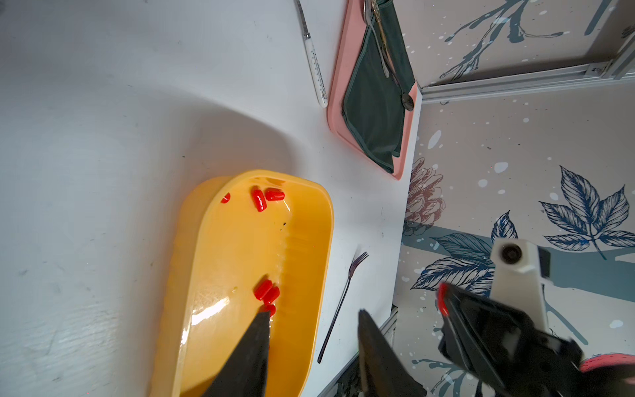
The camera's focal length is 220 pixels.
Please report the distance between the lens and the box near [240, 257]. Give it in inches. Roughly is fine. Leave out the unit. 10
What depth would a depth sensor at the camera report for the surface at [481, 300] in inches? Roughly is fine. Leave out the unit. 8
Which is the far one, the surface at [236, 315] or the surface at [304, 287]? surface at [304, 287]
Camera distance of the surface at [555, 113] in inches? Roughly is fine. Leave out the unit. 23
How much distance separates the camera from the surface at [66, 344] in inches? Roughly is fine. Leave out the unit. 6
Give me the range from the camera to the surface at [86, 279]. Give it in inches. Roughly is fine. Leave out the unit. 6
